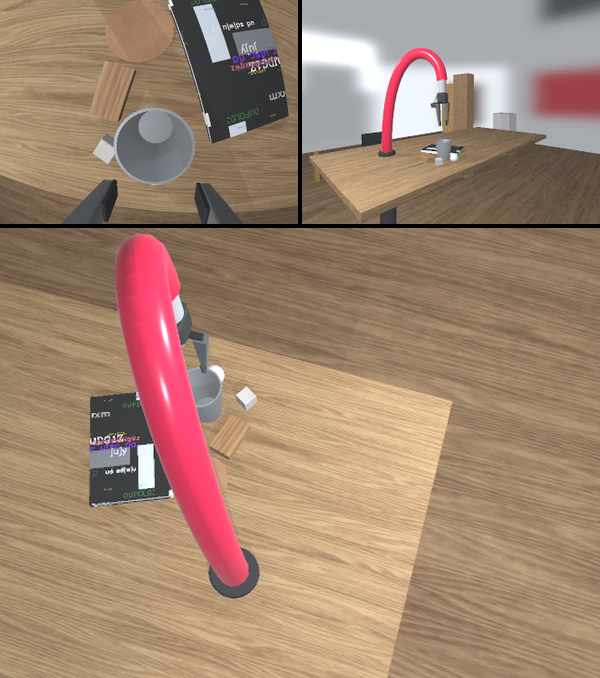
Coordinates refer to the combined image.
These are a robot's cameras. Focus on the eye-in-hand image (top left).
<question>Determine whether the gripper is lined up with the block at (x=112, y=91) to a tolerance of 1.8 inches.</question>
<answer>No.</answer>
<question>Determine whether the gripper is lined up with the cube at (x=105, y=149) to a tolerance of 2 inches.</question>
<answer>No.</answer>
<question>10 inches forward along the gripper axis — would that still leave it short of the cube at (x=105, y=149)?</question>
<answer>No.</answer>
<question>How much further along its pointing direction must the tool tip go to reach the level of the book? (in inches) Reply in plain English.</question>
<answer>Roughly 6.3 inches.</answer>
